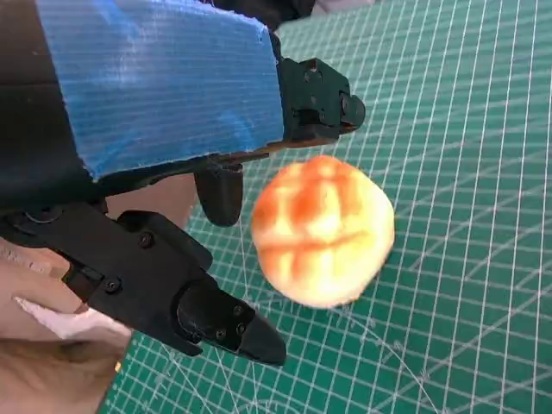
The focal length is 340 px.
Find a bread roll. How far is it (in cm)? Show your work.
Location: (323, 229)
Opposite edges: (276, 288), (364, 173)
Apparent span = √((364 − 276)² + (288 − 173)²) = 145 px
Physical span ≈ 7.2 cm
Distance = focal length × physical span ÷ apparent span = 340 × 7.2 ÷ 145 = 16.9 cm
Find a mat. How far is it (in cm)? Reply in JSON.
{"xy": [465, 172], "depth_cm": 18.2}
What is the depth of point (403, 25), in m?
0.262
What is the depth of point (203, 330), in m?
0.094
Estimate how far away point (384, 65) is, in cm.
25.0
